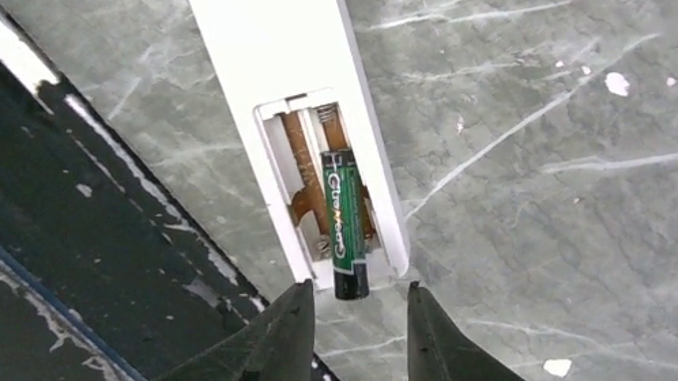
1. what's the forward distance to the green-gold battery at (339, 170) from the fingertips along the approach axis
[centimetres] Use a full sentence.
The approach depth from the fingertips to the green-gold battery at (339, 170) is about 3.4 cm.
